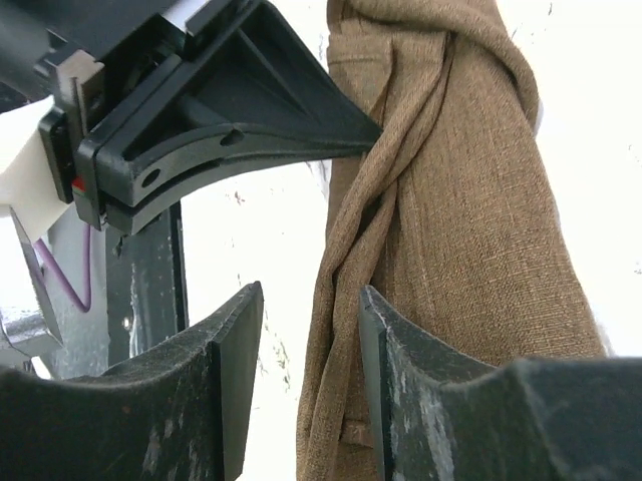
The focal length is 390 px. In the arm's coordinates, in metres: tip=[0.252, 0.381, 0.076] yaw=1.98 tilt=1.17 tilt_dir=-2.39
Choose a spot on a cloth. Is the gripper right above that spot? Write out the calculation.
Cloth: pixel (442, 219)
Where the gripper would land: (395, 299)
Gap right in the picture ≈ 0.035 m
Gap up in the picture ≈ 0.033 m
Picture right, in the arm's axes = (cos(yaw), sin(yaw)) = (cos(1.98), sin(1.98)) = (-0.398, 0.917)
Picture up, in the arm's axes = (-sin(yaw), cos(yaw)) = (-0.917, -0.398)
Move = gap right × picture right + gap up × picture up = 0.035 × (-0.398, 0.917) + 0.033 × (-0.917, -0.398) = (-0.044, 0.019) m
Goal = tip + move = (0.252, 0.381) + (-0.044, 0.019) = (0.208, 0.400) m
Length of the move = √((-0.044)² + 0.019²) = 0.048 m
Lined up (within 0.02 m)? 0.048 ≥ 0.02, so no
